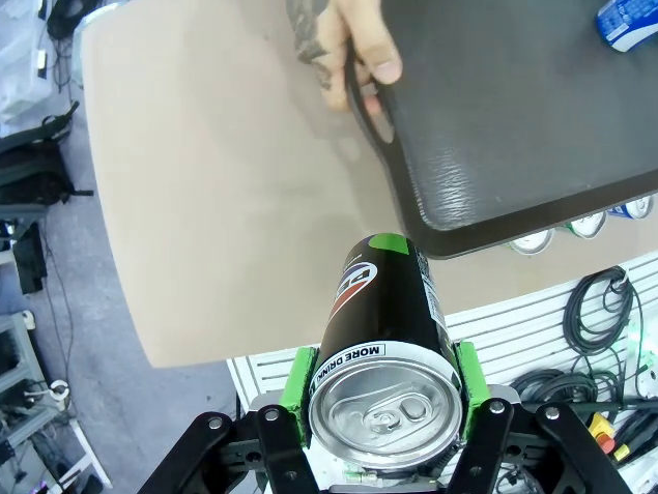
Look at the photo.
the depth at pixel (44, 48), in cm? Around 131.3 cm
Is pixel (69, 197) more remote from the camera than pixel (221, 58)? Yes
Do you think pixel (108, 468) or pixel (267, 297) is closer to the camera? Pixel (267, 297)
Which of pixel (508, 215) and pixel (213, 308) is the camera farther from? Pixel (213, 308)
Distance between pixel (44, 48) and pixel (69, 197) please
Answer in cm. Around 83.1 cm
